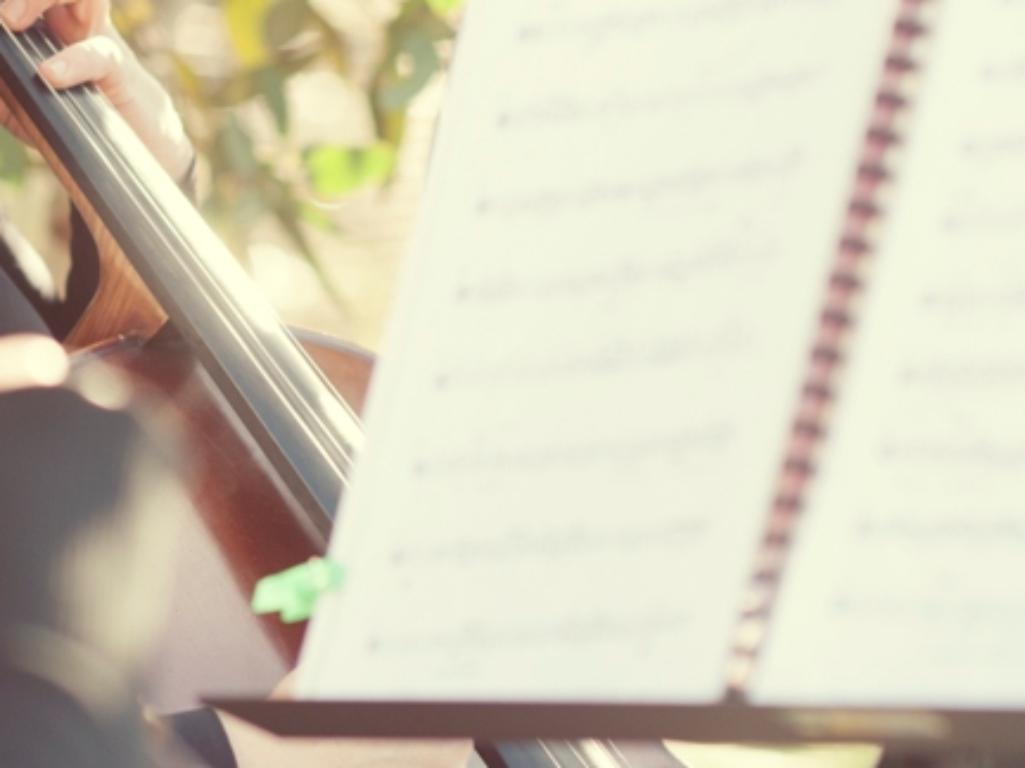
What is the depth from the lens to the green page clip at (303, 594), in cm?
254.1
